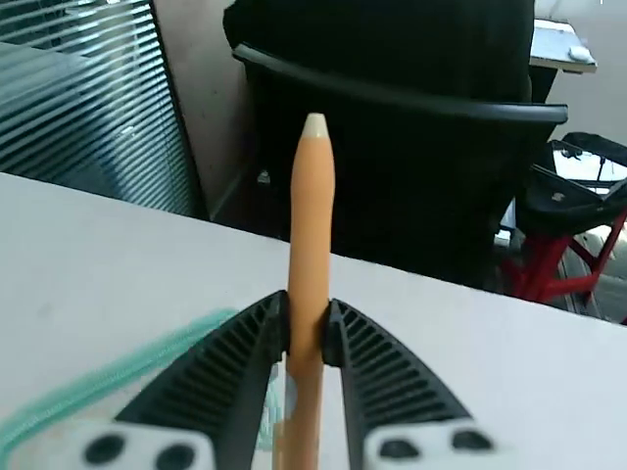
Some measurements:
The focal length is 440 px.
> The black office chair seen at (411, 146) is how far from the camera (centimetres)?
73.2 cm
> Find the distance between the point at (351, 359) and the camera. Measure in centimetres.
10.5 cm
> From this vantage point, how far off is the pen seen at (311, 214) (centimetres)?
12.8 cm
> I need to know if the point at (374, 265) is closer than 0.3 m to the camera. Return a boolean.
false
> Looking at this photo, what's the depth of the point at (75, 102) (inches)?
39.1 in
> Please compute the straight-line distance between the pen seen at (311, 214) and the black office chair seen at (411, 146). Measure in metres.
0.638 m
